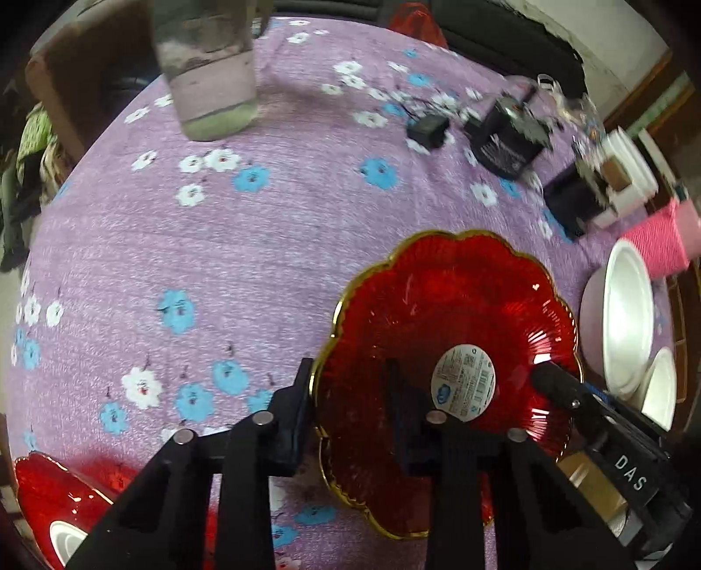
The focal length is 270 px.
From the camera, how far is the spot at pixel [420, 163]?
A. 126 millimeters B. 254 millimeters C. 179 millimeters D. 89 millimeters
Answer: C.
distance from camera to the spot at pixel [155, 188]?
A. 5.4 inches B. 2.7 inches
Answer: A.
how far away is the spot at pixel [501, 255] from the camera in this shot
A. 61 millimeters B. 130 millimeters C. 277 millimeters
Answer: B.
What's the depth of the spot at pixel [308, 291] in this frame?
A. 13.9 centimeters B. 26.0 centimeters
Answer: A.
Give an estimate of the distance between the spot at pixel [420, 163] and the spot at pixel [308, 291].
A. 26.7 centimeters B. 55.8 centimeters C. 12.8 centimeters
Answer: C.
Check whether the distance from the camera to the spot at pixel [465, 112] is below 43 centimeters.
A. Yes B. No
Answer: A.
